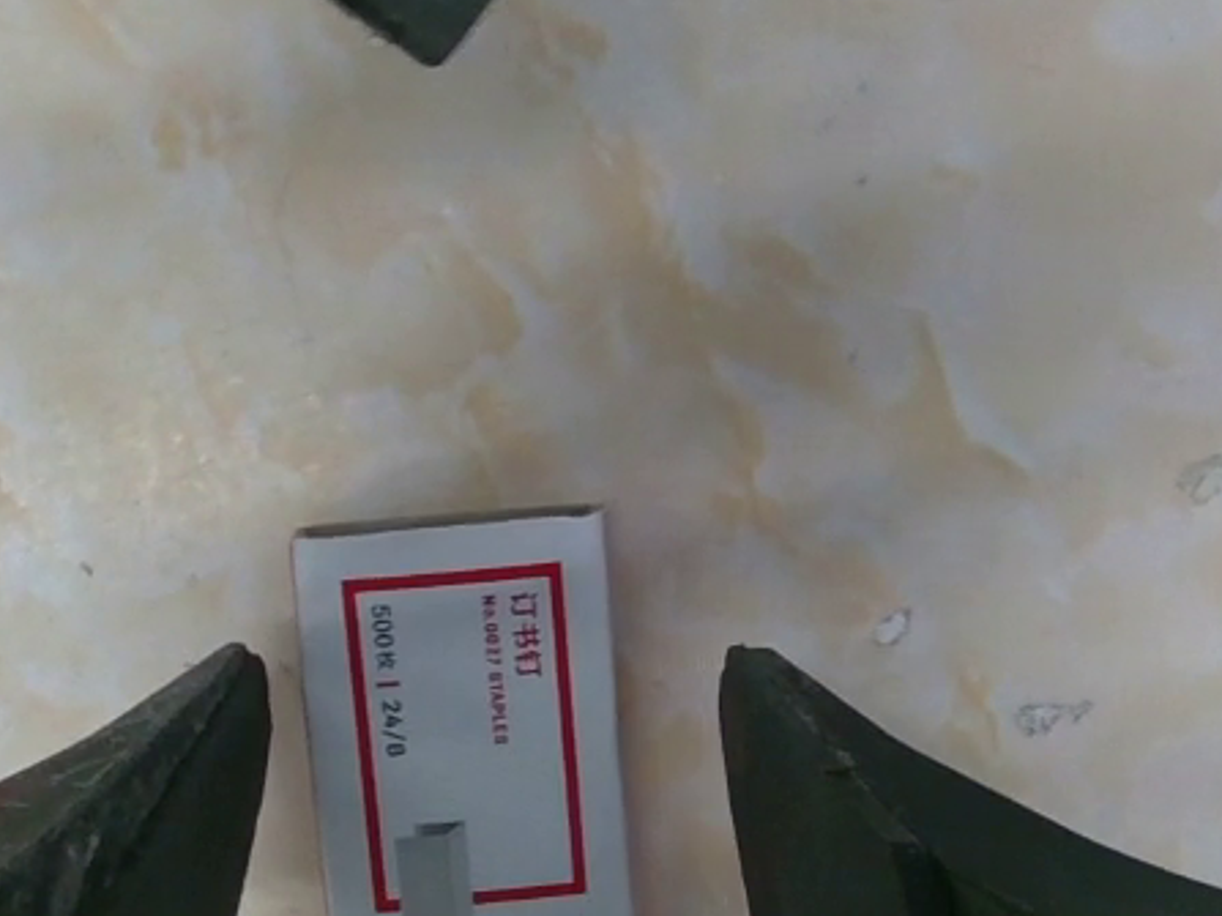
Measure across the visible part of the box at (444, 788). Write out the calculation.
Actual size ≈ 3.8 cm
Opposite edges: (318, 799), (618, 774)
Size in the image = sqrt((618 - 318)^2 + (799 - 774)^2) = 301 px
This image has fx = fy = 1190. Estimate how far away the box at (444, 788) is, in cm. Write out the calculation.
Distance = focal length * actual size / size in the image = 1190 * 3.8 / 301 = 15.0 cm
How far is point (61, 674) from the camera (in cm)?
15.6
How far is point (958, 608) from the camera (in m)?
0.160
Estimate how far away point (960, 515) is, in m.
0.159
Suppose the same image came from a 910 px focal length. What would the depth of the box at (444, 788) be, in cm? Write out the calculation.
Distance = focal length * actual size / size in the image = 910 * 3.8 / 301 = 11.5 cm
